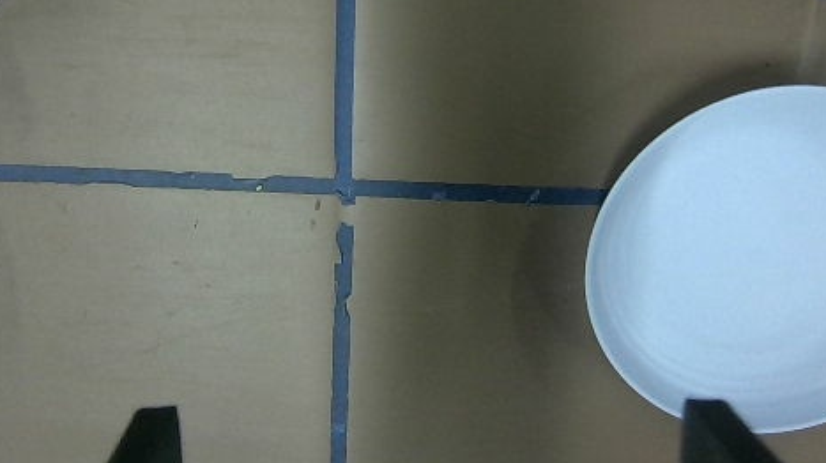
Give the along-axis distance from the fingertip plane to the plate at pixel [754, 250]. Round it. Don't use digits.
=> twenty-nine centimetres
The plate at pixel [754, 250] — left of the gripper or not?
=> no
